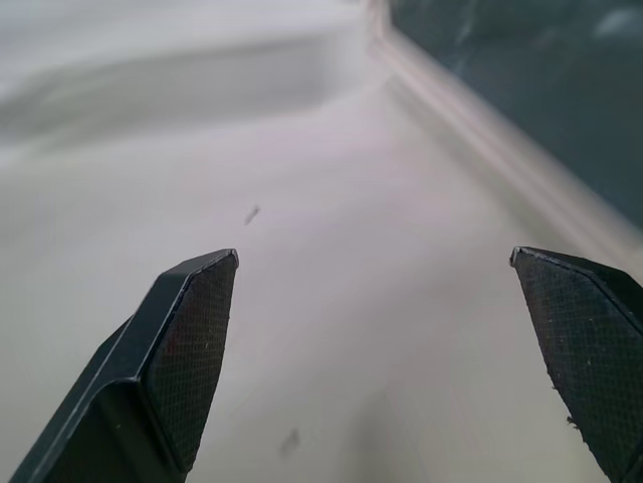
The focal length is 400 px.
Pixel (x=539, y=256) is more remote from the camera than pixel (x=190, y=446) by two centimetres.
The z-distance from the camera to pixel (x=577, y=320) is eight centimetres.
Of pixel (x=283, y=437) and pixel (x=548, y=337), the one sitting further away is pixel (x=283, y=437).
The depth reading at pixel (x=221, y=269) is nine centimetres.
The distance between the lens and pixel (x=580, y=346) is eight centimetres.
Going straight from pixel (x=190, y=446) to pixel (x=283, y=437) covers six centimetres.
